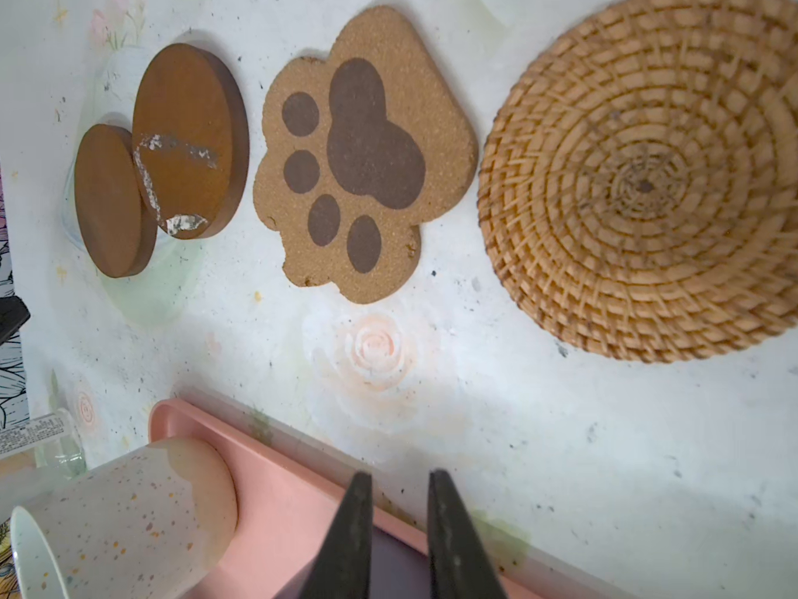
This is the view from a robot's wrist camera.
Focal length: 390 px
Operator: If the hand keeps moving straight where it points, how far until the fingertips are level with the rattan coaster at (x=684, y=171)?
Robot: 2.2 inches in the pointing direction.
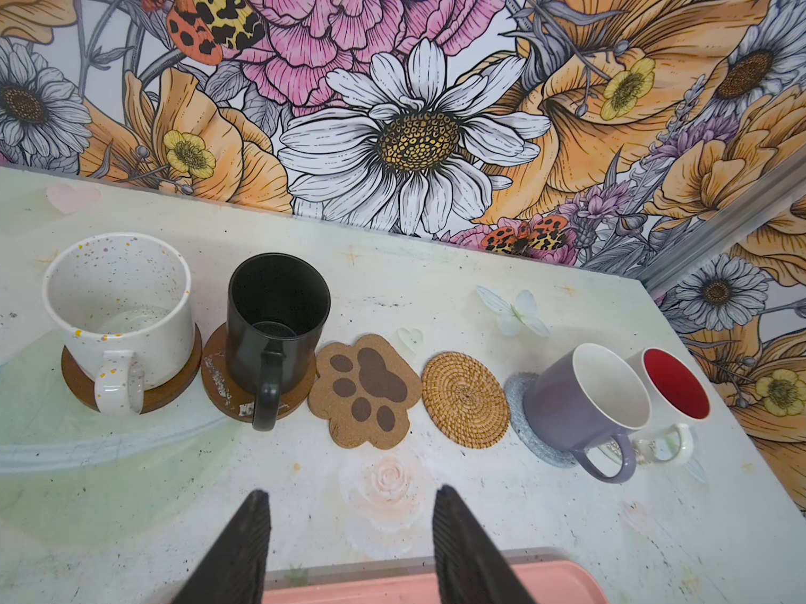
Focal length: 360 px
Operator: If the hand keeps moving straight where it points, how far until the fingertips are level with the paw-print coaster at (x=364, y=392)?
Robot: 9.1 inches in the pointing direction.
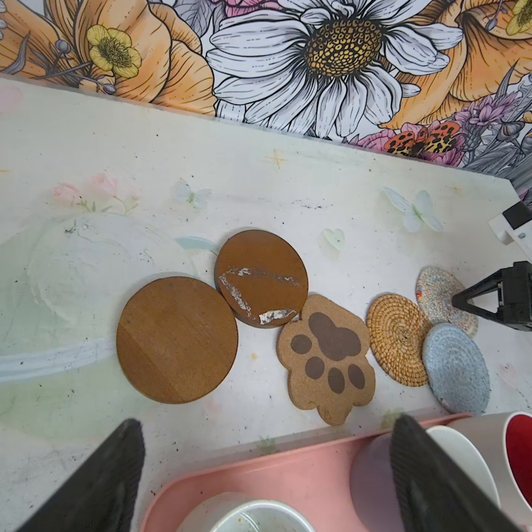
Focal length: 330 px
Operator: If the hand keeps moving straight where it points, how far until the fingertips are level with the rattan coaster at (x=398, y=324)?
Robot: 10.8 inches in the pointing direction.
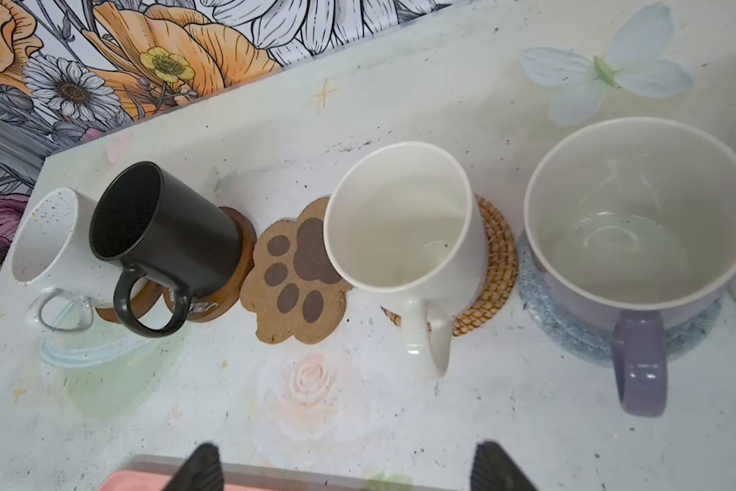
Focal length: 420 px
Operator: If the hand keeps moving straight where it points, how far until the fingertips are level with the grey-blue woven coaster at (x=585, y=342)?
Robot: 5.1 inches in the pointing direction.
